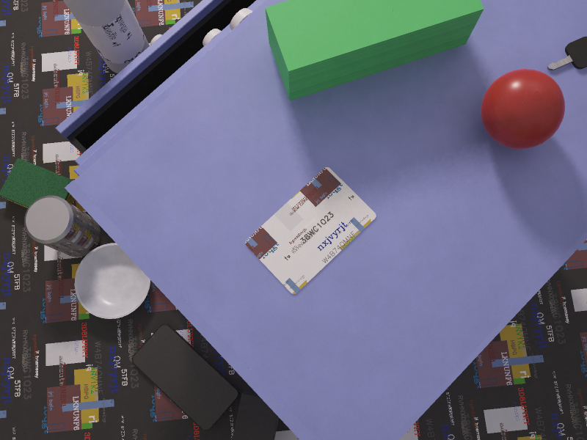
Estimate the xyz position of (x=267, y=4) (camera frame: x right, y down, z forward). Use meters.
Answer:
(-0.021, -0.178, 0.510)

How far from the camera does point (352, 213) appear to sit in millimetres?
459

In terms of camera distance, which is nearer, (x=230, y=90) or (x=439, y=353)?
(x=439, y=353)

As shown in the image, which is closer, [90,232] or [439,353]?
[439,353]

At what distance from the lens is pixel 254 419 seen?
2.582 feet

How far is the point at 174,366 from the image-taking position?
88.7 centimetres

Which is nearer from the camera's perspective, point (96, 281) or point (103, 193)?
point (103, 193)

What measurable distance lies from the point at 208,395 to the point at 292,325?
483mm

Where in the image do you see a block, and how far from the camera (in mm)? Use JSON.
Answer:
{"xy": [360, 37], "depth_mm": 435}

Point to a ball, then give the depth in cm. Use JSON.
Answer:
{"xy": [522, 108], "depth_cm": 41.9}

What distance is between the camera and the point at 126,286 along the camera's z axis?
0.917 meters

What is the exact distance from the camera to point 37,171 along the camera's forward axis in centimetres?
92.9

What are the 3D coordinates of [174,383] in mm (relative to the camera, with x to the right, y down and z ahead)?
(-170, 233, 882)

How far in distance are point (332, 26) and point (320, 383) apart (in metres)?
0.251

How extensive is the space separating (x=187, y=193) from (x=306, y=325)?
13.2cm

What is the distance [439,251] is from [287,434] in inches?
20.35

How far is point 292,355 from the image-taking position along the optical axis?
439 mm

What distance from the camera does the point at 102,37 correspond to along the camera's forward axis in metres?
0.877

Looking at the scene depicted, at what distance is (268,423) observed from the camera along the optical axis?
785mm
